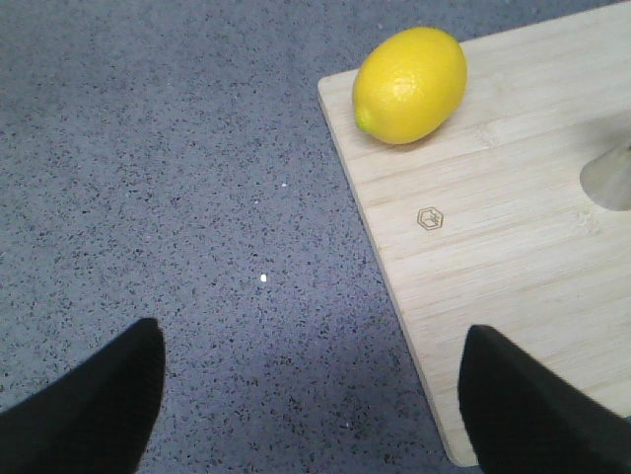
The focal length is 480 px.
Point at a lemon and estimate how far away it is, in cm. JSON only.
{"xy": [410, 83], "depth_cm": 29.6}
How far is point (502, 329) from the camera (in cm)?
28.4
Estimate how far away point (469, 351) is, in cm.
11.1
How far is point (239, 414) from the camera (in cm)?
28.6
